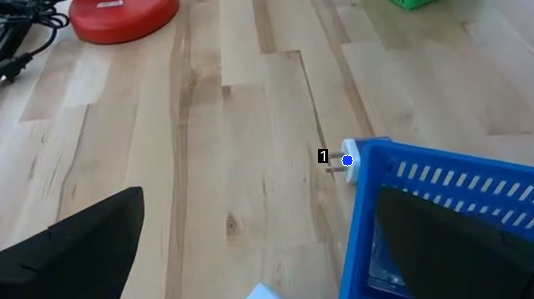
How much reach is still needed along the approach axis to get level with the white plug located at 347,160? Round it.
15 cm
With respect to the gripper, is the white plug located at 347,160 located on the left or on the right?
right
